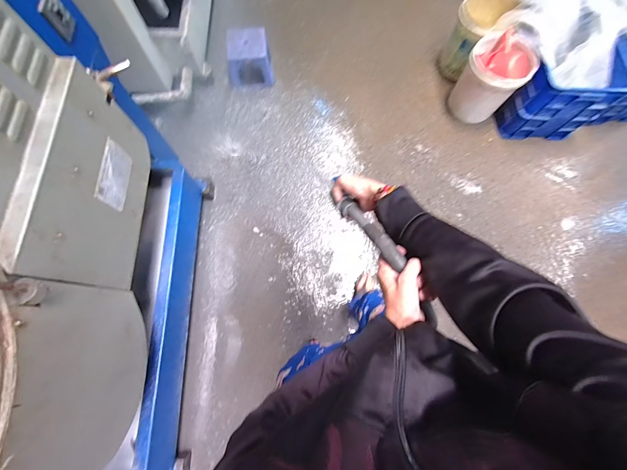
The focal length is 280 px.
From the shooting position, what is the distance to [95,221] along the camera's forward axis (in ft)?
2.50

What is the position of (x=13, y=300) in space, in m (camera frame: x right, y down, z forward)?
(-0.562, 0.124, 0.521)

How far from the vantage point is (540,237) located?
4.815 ft

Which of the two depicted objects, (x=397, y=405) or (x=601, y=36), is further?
(x=601, y=36)

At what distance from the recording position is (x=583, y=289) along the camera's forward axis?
4.590ft

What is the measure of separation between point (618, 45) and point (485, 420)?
6.645 ft

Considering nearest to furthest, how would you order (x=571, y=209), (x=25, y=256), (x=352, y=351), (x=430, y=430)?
(x=430, y=430) → (x=352, y=351) → (x=25, y=256) → (x=571, y=209)

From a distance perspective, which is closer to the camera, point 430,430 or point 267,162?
point 430,430

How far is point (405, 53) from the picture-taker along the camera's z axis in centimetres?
174.8

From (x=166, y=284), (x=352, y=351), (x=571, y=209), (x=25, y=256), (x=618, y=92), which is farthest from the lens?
(x=571, y=209)

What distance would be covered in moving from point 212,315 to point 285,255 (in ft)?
1.48

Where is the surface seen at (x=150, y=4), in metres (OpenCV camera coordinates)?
(-0.760, -1.076, 1.297)

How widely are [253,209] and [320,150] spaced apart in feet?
1.68

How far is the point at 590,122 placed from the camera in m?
1.55

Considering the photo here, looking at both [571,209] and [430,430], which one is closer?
[430,430]

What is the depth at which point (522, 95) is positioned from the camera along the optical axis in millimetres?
1446

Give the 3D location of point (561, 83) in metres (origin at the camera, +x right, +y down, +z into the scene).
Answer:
(1.254, -0.766, 1.409)

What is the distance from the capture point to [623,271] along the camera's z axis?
1.46 m

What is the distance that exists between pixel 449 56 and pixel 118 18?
176.1 centimetres

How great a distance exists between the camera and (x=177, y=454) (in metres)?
1.10

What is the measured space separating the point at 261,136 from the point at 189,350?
46.56 inches

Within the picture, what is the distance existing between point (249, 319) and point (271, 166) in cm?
82.5

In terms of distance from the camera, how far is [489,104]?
147.5 cm
